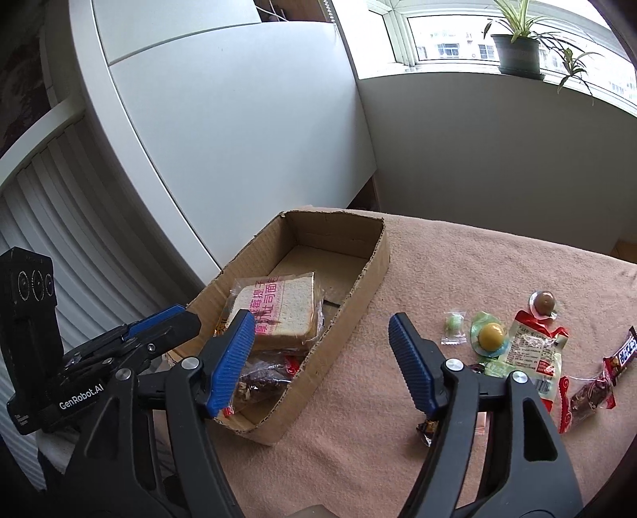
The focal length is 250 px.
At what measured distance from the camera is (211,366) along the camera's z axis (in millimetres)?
74

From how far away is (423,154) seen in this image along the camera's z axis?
2.166 ft

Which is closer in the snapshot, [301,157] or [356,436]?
[356,436]

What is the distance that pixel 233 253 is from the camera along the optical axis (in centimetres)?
39.5

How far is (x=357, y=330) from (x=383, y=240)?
9.9cm

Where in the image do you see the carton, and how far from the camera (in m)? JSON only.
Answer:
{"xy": [358, 295], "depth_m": 0.218}

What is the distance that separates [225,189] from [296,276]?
0.200 metres

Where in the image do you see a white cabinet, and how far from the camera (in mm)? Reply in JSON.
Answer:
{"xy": [223, 131], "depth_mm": 331}

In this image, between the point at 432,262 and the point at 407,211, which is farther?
the point at 407,211

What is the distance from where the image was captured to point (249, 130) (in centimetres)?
37.2

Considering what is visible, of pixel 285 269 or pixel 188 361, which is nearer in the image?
pixel 188 361

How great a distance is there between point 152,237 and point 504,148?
0.865 metres

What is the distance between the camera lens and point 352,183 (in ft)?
2.213

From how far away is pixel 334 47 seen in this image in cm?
49.7

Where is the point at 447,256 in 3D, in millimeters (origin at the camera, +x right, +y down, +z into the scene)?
(160, 6, 277)

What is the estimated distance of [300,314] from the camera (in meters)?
0.235

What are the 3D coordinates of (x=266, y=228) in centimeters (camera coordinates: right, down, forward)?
(-7.5, -3.3, 33.5)

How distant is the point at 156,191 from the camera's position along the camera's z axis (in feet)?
0.857
